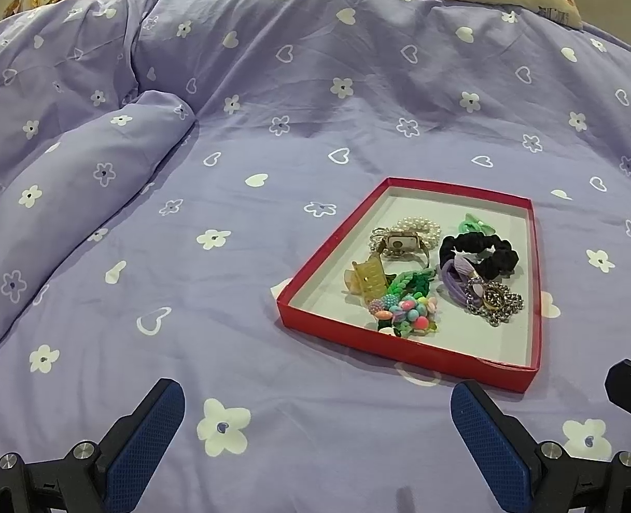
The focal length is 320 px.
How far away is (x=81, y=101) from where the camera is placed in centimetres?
55.3

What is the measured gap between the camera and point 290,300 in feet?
0.912

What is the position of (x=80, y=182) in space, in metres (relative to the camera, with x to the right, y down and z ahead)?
(-0.382, -0.133, 0.411)

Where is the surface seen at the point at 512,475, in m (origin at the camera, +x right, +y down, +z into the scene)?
(0.051, 0.055, 0.056)

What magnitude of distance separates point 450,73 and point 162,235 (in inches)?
22.14

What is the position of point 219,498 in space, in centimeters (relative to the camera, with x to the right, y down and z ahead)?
(-6.0, 14.6, 14.8)

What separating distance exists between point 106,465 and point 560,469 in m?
0.115

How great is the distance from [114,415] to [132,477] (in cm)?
18.6

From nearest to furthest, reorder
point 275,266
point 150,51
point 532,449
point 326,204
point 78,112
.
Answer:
point 532,449
point 275,266
point 326,204
point 78,112
point 150,51

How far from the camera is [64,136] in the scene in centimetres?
44.8

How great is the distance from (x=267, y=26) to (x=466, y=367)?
2.149ft

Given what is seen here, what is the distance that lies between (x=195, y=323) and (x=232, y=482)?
14.7 cm

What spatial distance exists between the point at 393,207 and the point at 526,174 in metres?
0.244

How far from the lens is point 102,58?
1.838ft

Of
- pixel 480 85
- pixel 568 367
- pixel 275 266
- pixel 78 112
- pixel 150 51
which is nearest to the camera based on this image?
pixel 568 367

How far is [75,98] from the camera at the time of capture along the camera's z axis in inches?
20.99

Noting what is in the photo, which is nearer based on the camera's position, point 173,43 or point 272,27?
point 272,27

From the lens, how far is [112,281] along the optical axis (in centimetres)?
34.2

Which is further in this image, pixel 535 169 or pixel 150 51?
pixel 150 51

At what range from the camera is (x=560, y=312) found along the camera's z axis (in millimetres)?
226

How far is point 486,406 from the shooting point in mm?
81

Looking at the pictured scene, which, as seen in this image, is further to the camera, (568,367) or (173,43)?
(173,43)

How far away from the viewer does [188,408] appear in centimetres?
20.0
